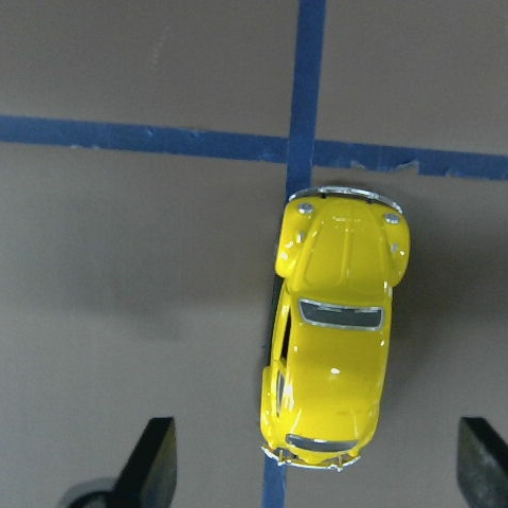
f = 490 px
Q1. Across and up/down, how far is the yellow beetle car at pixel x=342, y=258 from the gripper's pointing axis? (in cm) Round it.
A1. right by 1 cm, then up by 6 cm

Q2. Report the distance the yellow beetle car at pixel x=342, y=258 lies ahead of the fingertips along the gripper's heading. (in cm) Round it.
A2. 1 cm

